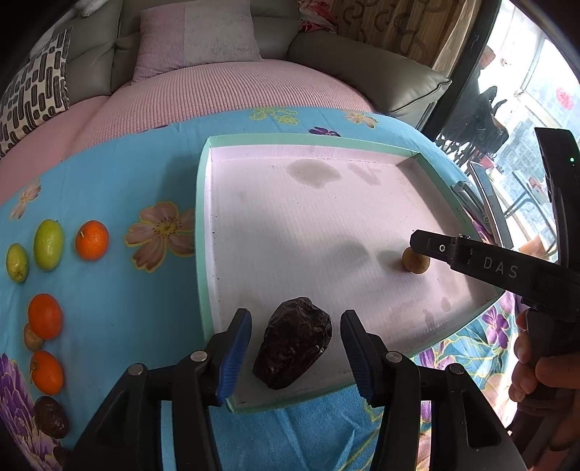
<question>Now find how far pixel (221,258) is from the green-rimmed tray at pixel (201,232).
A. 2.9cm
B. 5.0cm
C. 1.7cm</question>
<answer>A.</answer>
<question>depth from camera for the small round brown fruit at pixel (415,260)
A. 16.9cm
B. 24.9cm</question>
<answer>A.</answer>
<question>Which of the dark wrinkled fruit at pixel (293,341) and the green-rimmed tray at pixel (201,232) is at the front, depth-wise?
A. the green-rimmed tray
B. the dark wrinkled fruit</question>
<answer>B.</answer>
